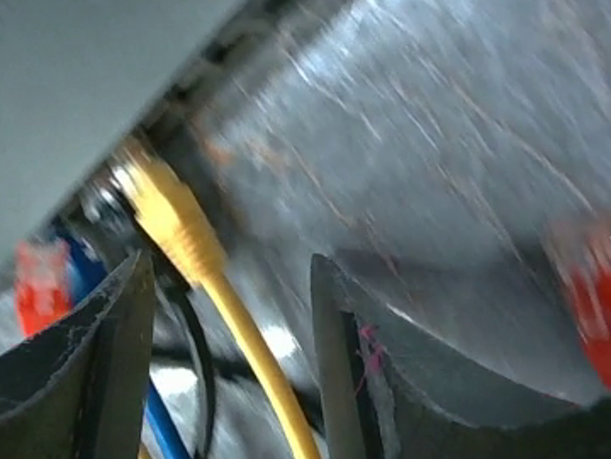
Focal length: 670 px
Q: How far does point (508,238) sit from point (469,60)? (in inches)
A: 1.4in.
Q: What's the z-distance of point (272,55) from the camera? (in inches)
A: 5.8in.
Q: Compute the depth of point (469,60) in camera coordinates. (in inches)
A: 5.0in.
Q: In the actual world, point (328,215) is how far from point (272,55)? (in inches)
A: 1.5in.
Q: distance from camera to point (538,323)? (in inches)
A: 5.4in.
Q: What's the camera depth reading for point (508,238)? (in inches)
A: 5.3in.
Q: Estimate depth: point (328,215). (in inches)
A: 6.0in.
